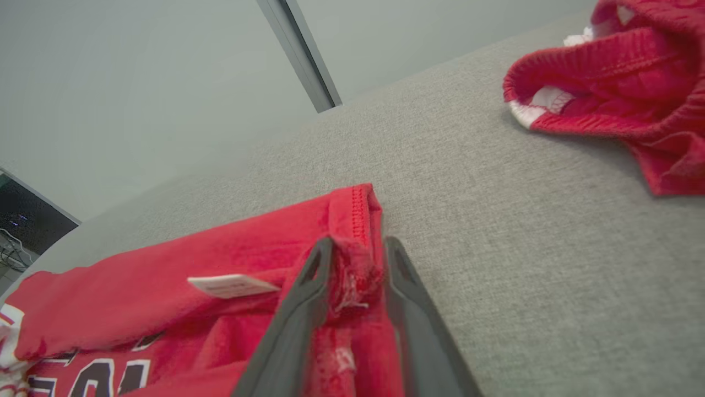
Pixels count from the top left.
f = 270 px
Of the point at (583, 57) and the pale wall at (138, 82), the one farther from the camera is the pale wall at (138, 82).
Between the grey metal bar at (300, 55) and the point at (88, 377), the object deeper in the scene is the grey metal bar at (300, 55).
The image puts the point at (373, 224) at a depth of fourteen centimetres.
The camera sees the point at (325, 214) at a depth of thirteen centimetres.
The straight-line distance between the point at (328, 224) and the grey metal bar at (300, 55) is fifty-nine centimetres.
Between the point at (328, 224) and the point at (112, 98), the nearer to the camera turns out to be the point at (328, 224).
